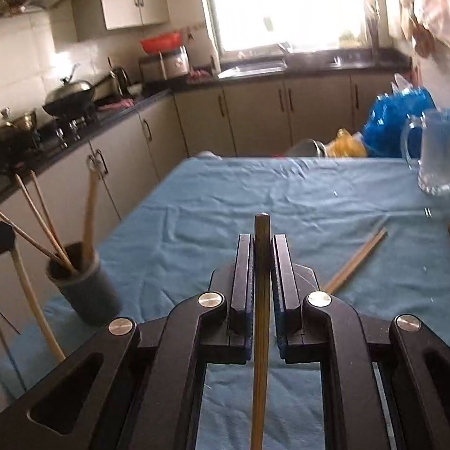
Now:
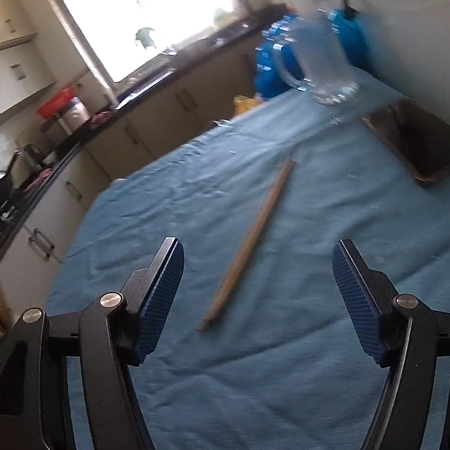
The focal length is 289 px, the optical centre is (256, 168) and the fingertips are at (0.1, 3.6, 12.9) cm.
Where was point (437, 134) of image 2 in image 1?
out of view
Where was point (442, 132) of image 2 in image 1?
out of view
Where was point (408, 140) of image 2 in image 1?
out of view
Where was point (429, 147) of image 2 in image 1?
out of view
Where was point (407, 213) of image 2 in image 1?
[449, 316]
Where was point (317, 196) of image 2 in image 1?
[395, 272]
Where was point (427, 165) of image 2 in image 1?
out of view
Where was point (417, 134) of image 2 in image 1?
out of view
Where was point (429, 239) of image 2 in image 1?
out of view
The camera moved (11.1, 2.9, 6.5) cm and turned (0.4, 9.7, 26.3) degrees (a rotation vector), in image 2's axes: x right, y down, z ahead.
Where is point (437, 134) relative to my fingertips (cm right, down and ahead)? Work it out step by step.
Same point in image 1: out of view, so can't triangulate
Depth ≈ 27.9 cm
Right of the camera ≈ 20.5 cm
Down from the camera ≈ -3.8 cm
Offset = (right, down, depth) − fingertips = (20.5, -3.8, 27.9) − (0.1, 3.6, 12.9) = (20.4, -7.4, 15.0) cm
Between the fingers? no
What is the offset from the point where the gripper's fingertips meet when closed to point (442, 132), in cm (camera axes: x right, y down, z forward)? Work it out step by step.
Same point in image 1: out of view, so can't triangulate
Depth ≈ 27.6 cm
Right of the camera ≈ 21.1 cm
Down from the camera ≈ -4.1 cm
Offset = (right, down, depth) − fingertips = (21.1, -4.1, 27.6) − (0.1, 3.6, 12.9) = (21.0, -7.7, 14.7) cm
Between the fingers? no
